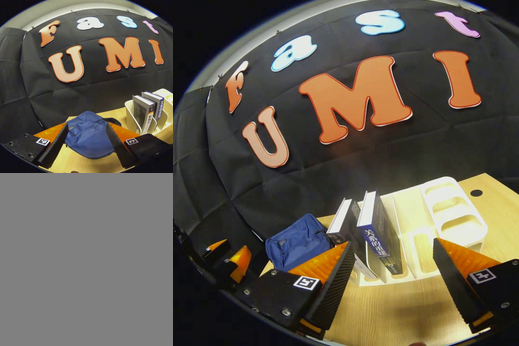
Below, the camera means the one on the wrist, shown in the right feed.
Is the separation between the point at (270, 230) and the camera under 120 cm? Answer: yes
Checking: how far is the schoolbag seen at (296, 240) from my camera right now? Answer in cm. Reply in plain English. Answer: The camera is 58.6 cm from the schoolbag seen at (296, 240).
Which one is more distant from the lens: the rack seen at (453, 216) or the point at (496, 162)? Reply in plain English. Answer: I think the point at (496, 162).
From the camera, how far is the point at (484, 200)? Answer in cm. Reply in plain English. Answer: 40.8 cm, roughly.
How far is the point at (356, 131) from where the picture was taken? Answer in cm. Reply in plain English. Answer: I'd estimate 58.8 cm.
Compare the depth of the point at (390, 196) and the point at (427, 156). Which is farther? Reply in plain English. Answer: The point at (427, 156) is farther.
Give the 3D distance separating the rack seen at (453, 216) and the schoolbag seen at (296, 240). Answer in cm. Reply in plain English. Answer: roughly 59.6 cm
